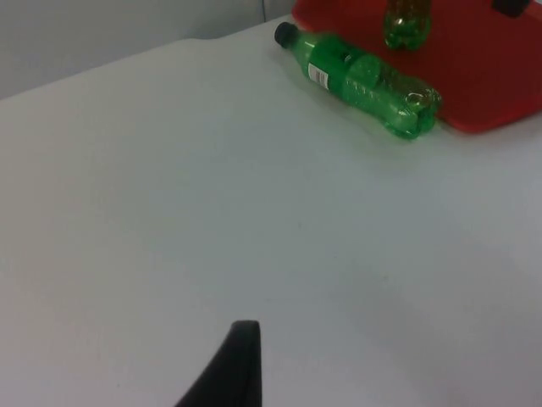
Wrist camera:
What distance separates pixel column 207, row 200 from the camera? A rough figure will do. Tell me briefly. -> Relative to the camera, pixel column 207, row 200 sits at a depth of 0.54 metres.
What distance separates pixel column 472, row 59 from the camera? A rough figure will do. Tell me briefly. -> Relative to the camera, pixel column 472, row 59 sits at a depth of 0.65 metres.
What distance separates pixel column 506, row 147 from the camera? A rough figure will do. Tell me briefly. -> Relative to the camera, pixel column 506, row 147 sits at a depth of 0.55 metres.
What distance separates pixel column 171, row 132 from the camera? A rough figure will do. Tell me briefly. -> Relative to the camera, pixel column 171, row 132 sits at a depth of 0.61 metres.
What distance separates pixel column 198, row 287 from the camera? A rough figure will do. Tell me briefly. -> Relative to the camera, pixel column 198, row 287 sits at a depth of 0.47 metres.
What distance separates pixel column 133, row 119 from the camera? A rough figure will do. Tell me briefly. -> Relative to the camera, pixel column 133, row 119 sits at a depth of 0.63 metres.
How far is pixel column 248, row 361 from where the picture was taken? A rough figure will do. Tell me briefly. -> Pixel column 248, row 361 appears at a camera distance of 0.09 metres.
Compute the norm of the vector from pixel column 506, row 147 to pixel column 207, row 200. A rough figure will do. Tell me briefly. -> Pixel column 506, row 147 and pixel column 207, row 200 sit about 0.32 metres from each other.
